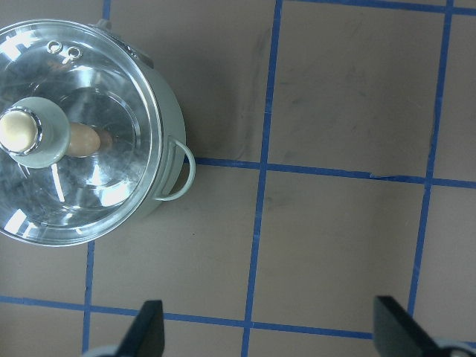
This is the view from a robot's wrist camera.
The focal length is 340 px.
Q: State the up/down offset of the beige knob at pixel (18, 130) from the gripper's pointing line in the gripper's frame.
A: In the gripper's frame, the beige knob at pixel (18, 130) sits relative to its pointing line, up or down, at 8.8 cm up.
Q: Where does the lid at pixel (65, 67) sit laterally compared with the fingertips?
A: The arm's lateral step to align the jaws with the lid at pixel (65, 67) is 22.4 cm to the left.
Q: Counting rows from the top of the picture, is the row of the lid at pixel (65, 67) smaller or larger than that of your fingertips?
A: The row number is smaller for the lid at pixel (65, 67).
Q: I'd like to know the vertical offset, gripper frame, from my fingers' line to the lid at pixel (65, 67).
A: Aligning the fingers with the lid at pixel (65, 67), as seen in the wrist camera, takes a vertical move of 16.9 cm up.
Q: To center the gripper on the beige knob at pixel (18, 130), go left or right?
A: To bring the tool in line with the beige knob at pixel (18, 130), nudge it left.
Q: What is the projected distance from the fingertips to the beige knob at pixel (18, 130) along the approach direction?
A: In the gripper's forward direction, the gap from the tips to the beige knob at pixel (18, 130) measures 15.2 cm.
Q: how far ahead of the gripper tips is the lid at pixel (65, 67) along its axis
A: For the fingertips to be even with the lid at pixel (65, 67), the arm must advance 27.2 cm.
